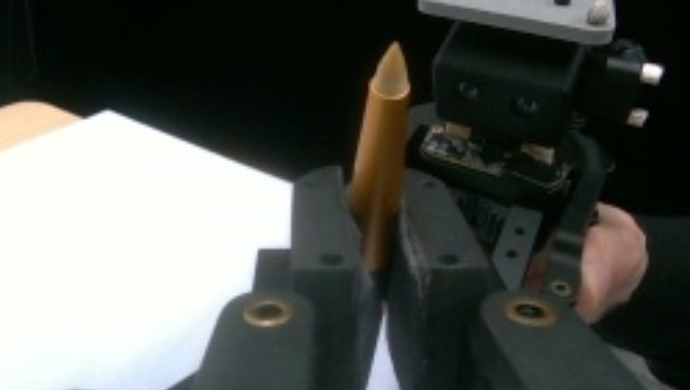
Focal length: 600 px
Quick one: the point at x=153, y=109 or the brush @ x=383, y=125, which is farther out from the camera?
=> The point at x=153, y=109
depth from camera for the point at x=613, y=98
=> 7.5in
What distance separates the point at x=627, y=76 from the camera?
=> 7.3in
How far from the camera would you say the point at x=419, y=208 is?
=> 3.7in
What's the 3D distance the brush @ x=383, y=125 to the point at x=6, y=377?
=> 11.9in
